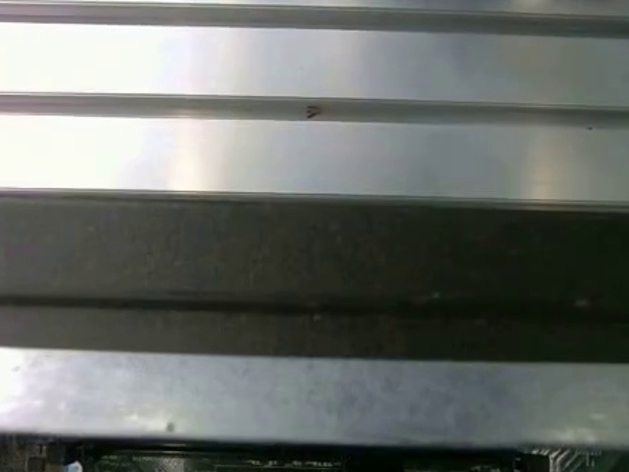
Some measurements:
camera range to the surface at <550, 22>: 23cm
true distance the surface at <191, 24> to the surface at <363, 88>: 8cm
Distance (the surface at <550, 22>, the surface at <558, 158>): 6cm
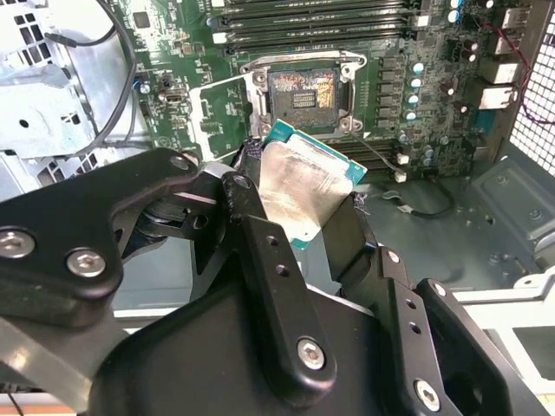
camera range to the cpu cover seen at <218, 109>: 30cm
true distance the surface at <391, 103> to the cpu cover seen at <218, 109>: 15cm
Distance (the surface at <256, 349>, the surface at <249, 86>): 25cm
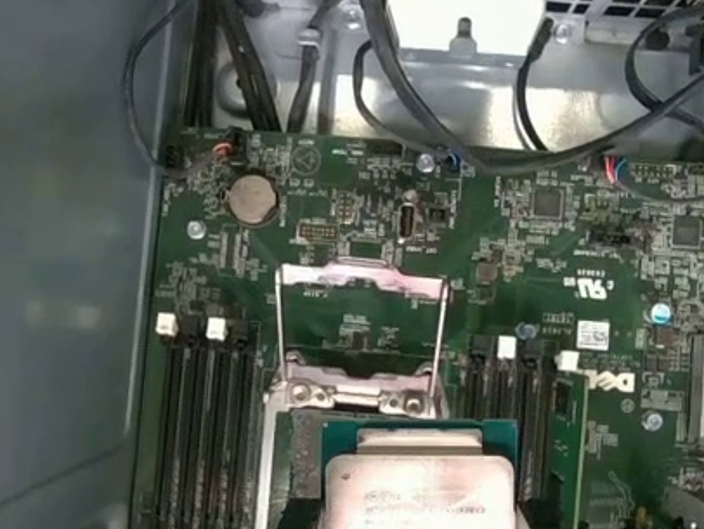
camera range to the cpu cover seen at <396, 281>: 28cm
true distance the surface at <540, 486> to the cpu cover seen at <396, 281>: 10cm
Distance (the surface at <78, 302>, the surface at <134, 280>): 5cm
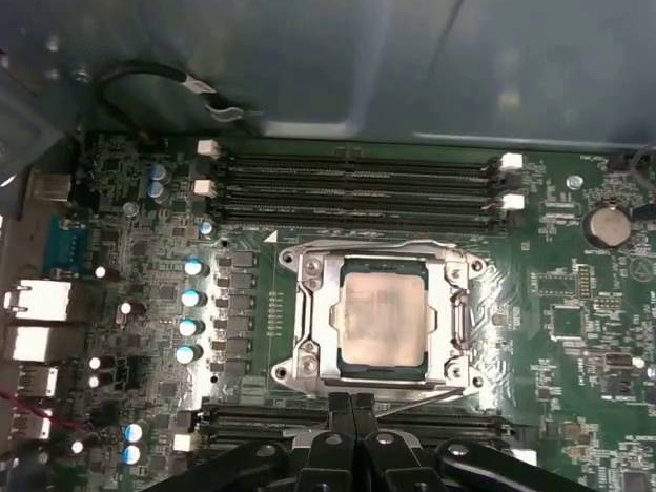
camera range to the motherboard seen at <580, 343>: 20cm
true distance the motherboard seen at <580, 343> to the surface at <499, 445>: 6cm
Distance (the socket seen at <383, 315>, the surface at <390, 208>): 5cm
